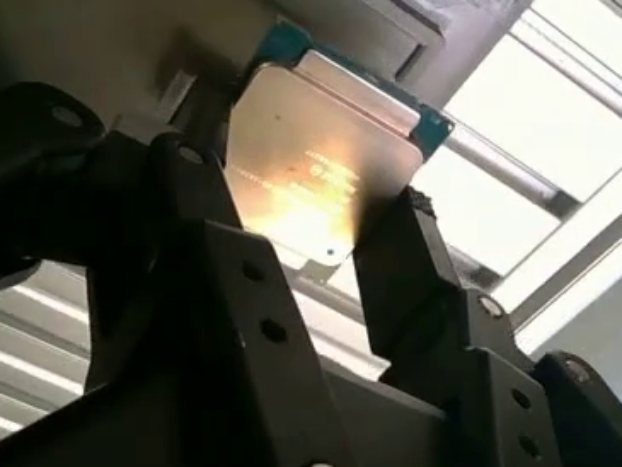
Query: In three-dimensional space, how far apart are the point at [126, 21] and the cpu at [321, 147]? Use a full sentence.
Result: The distance of the point at [126, 21] from the cpu at [321, 147] is about 8.3 centimetres.
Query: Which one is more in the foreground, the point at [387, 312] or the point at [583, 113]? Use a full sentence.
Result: When the point at [387, 312] and the point at [583, 113] are compared by distance to the camera, the closer is the point at [387, 312].
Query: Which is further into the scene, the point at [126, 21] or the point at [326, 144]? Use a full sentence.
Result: Checking the point at [126, 21] against the point at [326, 144], the farther from the camera turns out to be the point at [126, 21].
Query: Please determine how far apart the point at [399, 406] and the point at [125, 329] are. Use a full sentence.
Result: Measured in 3D, the distance from the point at [399, 406] to the point at [125, 329] is 3.9 centimetres.
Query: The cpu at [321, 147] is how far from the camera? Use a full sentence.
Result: The distance between the camera and the cpu at [321, 147] comes out to 14.3 centimetres.
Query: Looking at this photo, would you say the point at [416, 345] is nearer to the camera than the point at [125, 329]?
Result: nope
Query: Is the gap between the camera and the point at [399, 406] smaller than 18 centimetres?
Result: yep
